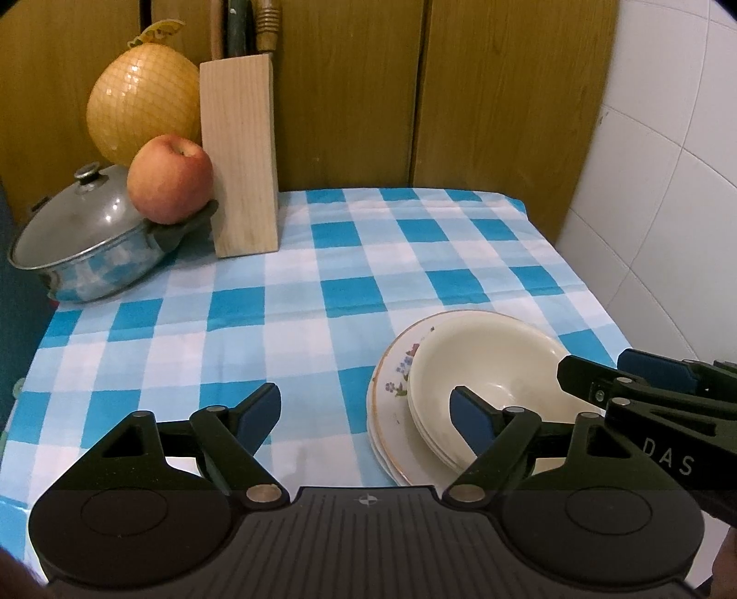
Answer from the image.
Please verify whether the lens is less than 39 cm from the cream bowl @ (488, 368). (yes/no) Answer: Yes.
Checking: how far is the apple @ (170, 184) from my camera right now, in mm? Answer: About 231 mm.
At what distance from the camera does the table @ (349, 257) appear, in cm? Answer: About 37.3 cm.
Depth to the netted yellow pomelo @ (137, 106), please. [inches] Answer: About 9.2 in.
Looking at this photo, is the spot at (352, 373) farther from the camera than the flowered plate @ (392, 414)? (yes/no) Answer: Yes.
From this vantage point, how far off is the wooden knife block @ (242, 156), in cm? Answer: About 30.5 cm.
